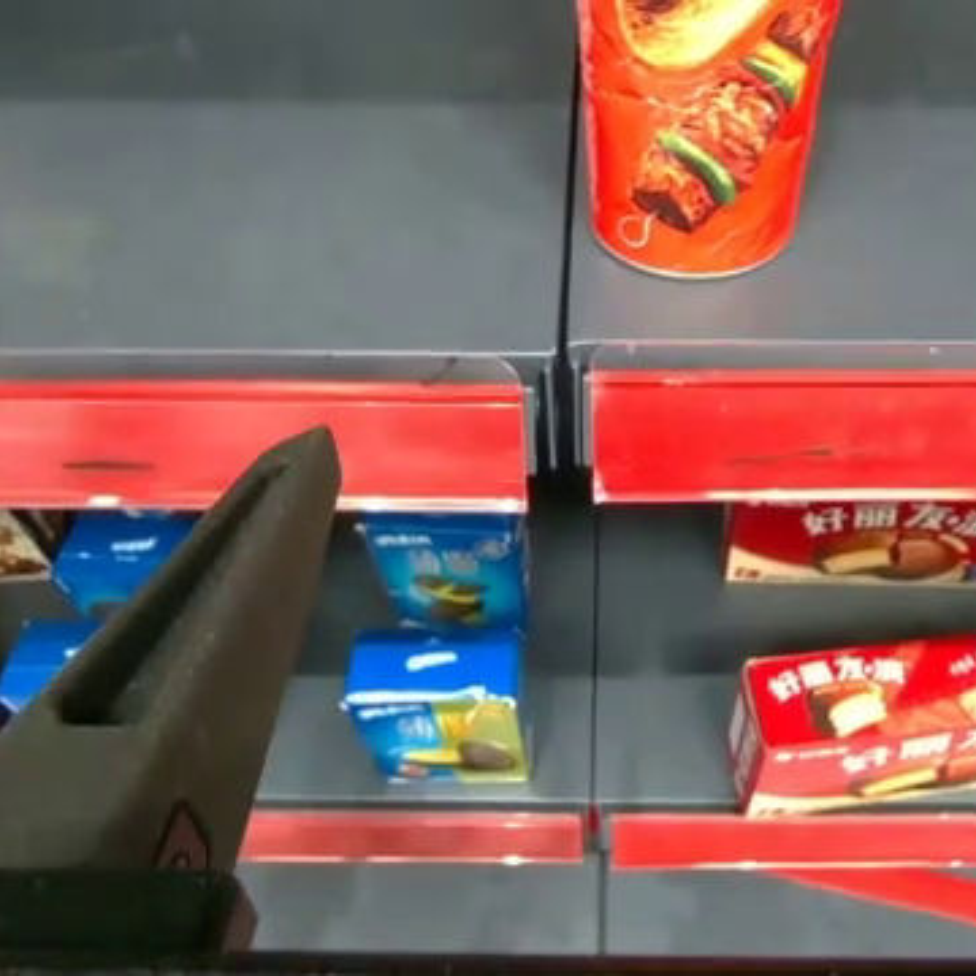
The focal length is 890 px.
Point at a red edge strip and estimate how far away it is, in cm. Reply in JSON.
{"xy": [139, 443], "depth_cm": 25.2}
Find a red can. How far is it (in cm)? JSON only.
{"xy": [703, 136], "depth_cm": 22.7}
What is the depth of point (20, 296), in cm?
26.7
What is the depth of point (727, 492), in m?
0.254
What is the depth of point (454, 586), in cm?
52.2
